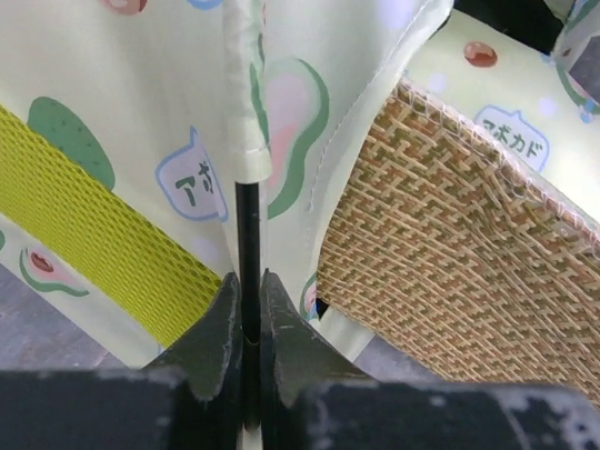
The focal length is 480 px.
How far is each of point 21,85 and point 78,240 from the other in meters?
0.063

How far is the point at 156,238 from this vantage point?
16.7cm

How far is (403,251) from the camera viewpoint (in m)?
0.172

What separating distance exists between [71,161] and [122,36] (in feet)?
0.189

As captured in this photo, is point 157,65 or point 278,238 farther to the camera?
point 278,238

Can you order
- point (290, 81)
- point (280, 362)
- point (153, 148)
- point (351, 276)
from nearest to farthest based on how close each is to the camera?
point (280, 362), point (290, 81), point (153, 148), point (351, 276)

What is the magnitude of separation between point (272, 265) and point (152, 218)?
1.77 inches

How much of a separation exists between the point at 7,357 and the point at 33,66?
0.611 feet

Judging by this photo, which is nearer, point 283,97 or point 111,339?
point 283,97

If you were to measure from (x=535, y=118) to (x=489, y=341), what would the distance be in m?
0.134

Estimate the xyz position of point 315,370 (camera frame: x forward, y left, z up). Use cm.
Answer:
(7.7, -0.2, -2.3)

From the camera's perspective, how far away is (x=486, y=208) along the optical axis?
0.140 m

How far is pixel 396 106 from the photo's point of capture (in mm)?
131

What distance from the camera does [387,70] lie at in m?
0.122

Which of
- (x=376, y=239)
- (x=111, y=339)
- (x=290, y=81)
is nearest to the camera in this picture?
(x=290, y=81)

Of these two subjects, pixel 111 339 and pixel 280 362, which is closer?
pixel 280 362

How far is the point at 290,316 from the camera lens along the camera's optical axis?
106 mm

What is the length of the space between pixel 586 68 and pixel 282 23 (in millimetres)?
283

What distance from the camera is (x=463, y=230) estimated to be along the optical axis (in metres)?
0.151

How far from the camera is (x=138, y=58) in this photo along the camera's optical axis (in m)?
0.132

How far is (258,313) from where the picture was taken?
108mm

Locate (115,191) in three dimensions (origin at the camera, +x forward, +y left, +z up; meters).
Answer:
(0.165, 0.066, 0.012)

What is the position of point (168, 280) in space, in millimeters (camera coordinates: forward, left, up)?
(175, 49, -21)
